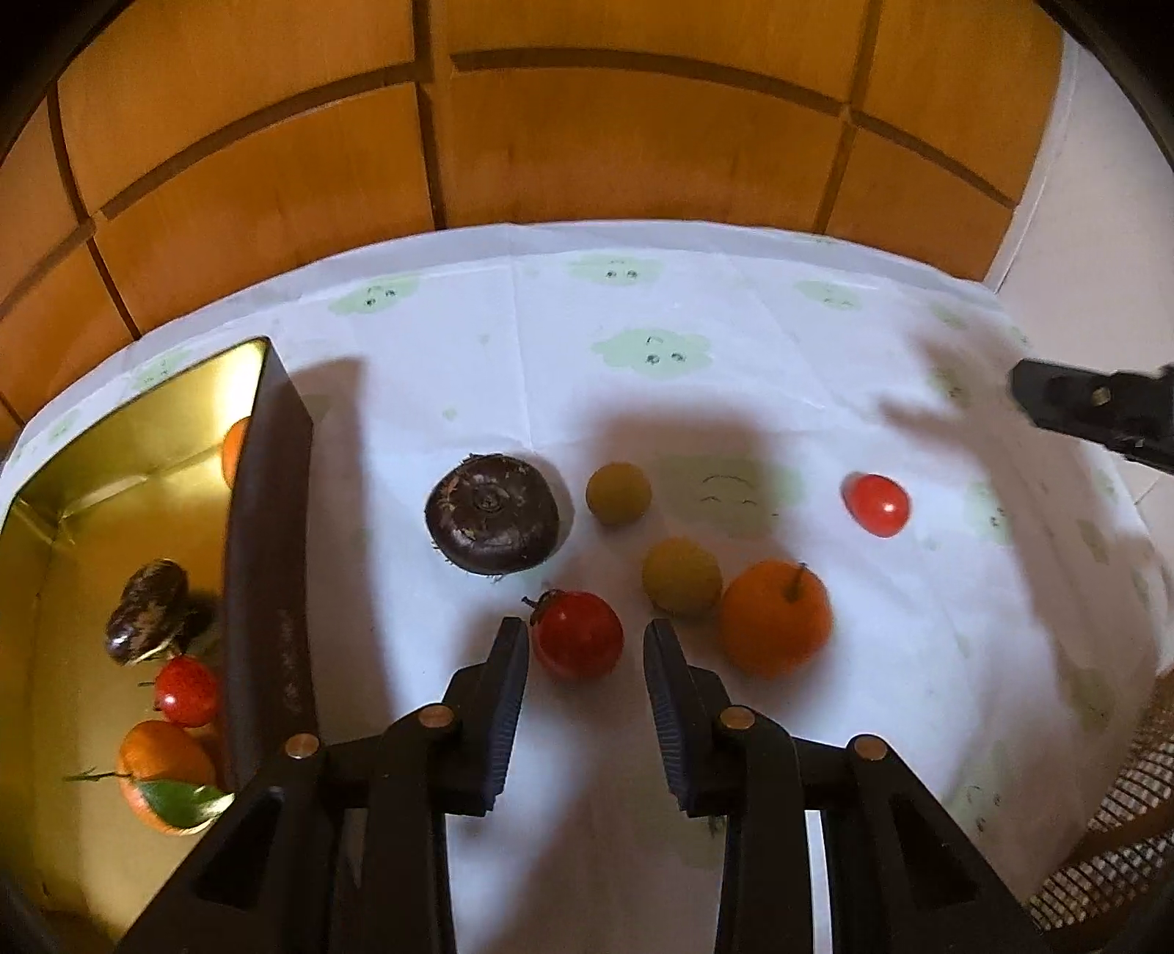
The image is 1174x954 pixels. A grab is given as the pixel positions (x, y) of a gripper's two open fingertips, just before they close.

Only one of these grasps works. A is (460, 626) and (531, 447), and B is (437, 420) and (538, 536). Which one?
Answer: A

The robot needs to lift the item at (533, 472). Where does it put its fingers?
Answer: [[416, 614], [566, 452]]

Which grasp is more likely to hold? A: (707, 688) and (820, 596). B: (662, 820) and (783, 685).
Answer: A

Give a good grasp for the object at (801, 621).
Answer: [[711, 564], [809, 694]]

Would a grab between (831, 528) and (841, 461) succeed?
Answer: No

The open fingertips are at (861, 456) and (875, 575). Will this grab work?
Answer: Yes

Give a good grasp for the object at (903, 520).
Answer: [[834, 492], [908, 529]]

